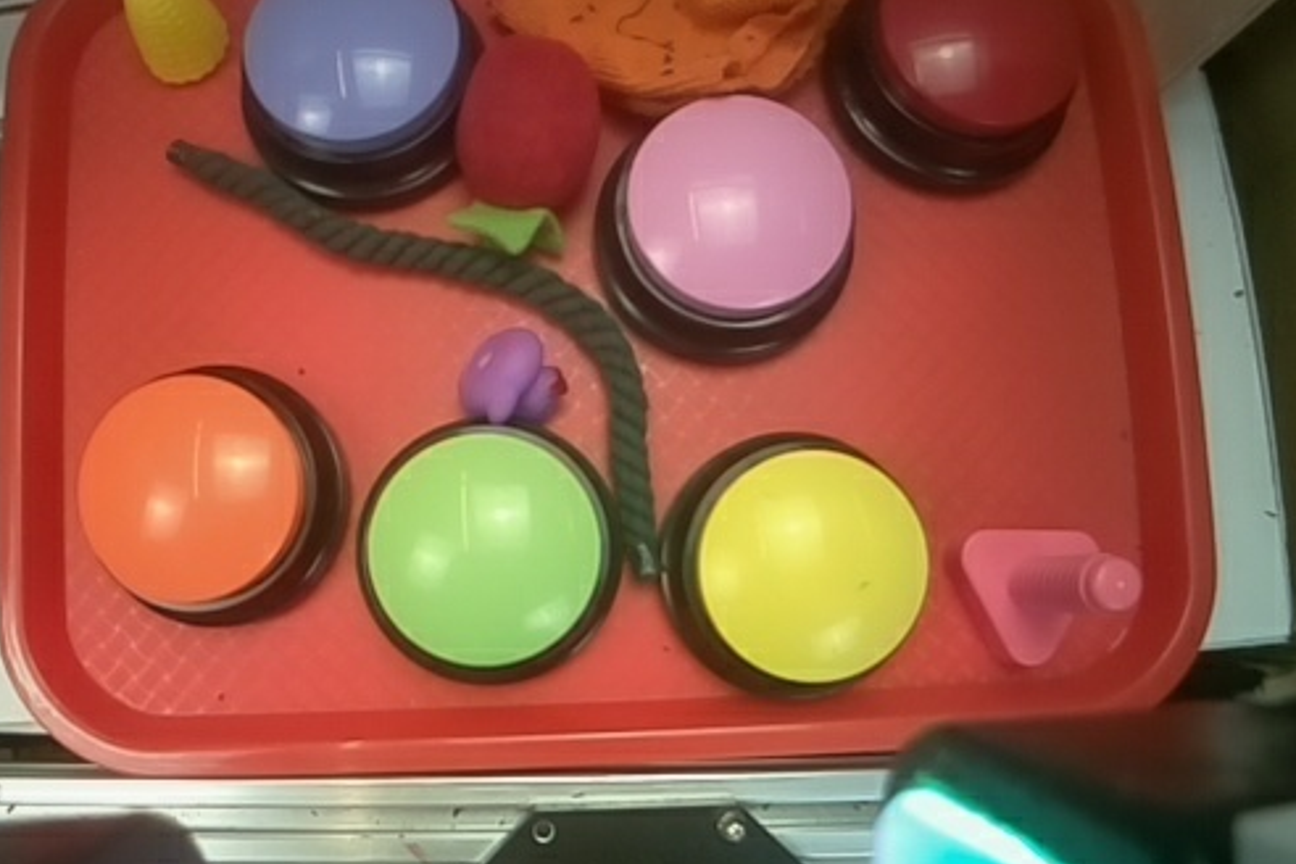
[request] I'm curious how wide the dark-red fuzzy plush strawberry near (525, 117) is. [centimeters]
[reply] 4.3 cm.
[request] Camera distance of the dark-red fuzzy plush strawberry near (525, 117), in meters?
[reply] 0.259 m.
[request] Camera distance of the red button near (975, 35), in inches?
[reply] 10.5 in.
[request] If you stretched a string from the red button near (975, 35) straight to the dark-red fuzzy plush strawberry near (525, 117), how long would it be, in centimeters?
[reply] 14.8 cm.
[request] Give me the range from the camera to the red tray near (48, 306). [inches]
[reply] 11.5 in.
